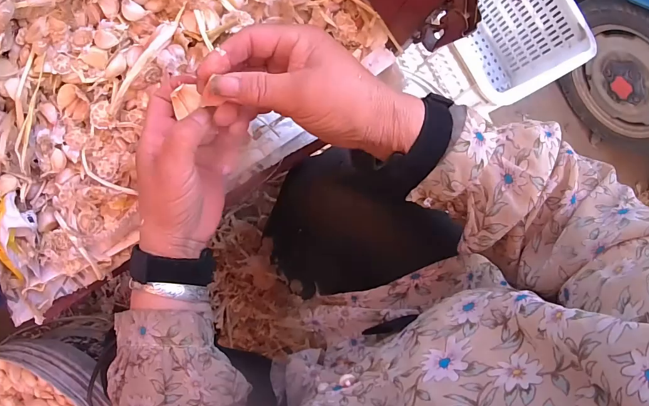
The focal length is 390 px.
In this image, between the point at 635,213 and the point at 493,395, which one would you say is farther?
the point at 635,213

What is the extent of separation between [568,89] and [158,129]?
109.3 cm

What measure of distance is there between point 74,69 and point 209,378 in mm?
280

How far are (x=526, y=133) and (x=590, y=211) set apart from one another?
0.230ft

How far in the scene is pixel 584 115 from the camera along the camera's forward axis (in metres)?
0.936

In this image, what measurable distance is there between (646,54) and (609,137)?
13.45 inches

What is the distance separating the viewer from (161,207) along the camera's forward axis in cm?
23.6

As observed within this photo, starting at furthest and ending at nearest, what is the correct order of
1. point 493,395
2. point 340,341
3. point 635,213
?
point 340,341 > point 635,213 > point 493,395

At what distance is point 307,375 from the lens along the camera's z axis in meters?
0.342

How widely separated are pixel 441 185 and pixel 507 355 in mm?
118

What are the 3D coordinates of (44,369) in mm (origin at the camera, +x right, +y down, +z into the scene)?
(-341, 213, 348)

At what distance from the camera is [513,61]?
33.86 inches

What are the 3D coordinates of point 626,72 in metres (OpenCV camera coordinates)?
(0.768, -0.312, 0.705)

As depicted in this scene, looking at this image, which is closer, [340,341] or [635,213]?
[635,213]

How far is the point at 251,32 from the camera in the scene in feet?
0.733

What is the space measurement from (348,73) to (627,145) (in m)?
1.177

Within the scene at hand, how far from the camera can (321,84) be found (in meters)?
0.219

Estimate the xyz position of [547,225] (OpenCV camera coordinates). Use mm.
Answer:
(155, 18, 235)

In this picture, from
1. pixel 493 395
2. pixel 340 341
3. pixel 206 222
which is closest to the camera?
pixel 493 395

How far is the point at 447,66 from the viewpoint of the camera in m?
0.605

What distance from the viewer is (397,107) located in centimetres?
23.4

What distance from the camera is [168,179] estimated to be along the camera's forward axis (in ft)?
0.756

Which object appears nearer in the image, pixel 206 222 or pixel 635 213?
pixel 635 213
